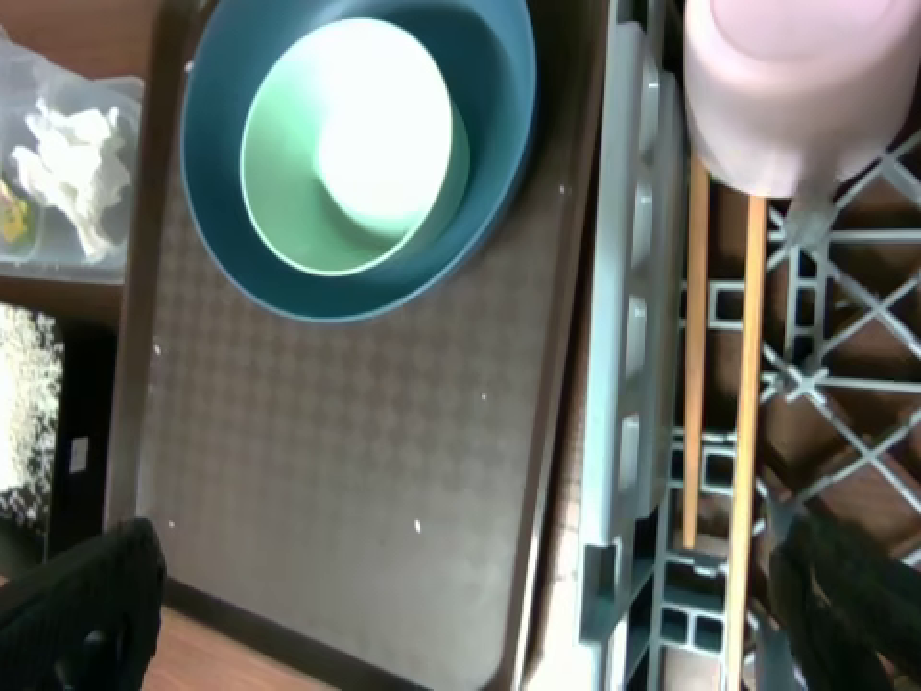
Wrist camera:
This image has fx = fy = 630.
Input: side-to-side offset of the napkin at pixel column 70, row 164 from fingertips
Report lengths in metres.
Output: left 0.258
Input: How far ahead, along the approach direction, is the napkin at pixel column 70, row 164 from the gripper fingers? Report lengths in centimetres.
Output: 34.5
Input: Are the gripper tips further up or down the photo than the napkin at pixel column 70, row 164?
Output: down
